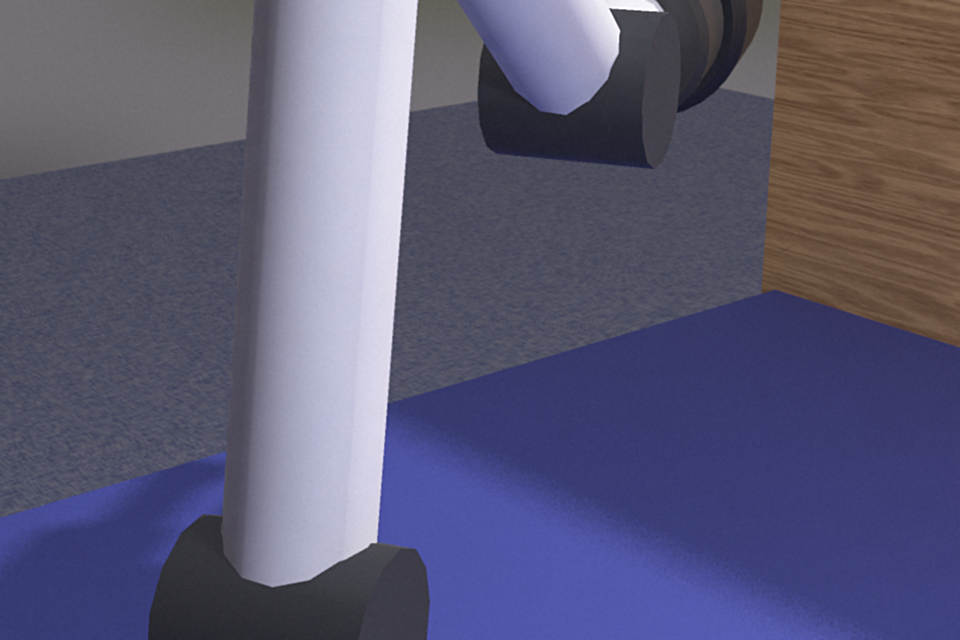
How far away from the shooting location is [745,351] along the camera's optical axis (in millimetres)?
1056

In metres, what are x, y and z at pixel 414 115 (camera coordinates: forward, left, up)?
(5.951, 0.224, 0.699)

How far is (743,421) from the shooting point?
0.950 metres

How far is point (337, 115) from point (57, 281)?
385.5cm

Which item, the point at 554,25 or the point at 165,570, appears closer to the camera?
the point at 165,570

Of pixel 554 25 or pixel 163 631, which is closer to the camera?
pixel 163 631

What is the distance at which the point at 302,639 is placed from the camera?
0.443 meters

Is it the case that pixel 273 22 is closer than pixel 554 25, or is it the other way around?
pixel 273 22

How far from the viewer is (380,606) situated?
1.479 ft

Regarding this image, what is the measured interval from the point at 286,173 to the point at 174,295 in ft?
12.128

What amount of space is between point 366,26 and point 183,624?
16.1cm

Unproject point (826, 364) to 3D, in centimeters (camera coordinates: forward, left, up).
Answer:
(103.6, -20.6, -2.6)

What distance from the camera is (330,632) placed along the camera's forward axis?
0.441 metres

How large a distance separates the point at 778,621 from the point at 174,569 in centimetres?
35.4

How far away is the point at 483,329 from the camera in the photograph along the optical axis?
387.1cm

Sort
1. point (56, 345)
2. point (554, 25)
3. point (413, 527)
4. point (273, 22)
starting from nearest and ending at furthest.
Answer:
point (273, 22) < point (554, 25) < point (413, 527) < point (56, 345)

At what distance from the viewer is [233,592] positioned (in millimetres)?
452

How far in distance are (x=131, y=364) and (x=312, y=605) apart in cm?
326.5

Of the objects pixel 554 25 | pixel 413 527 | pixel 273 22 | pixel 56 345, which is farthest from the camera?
pixel 56 345

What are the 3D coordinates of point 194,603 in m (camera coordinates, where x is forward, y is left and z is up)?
(0.454, 0.074, -0.074)

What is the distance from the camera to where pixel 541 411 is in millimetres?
961

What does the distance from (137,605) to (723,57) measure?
1.110 ft

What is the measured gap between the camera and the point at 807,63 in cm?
111.2
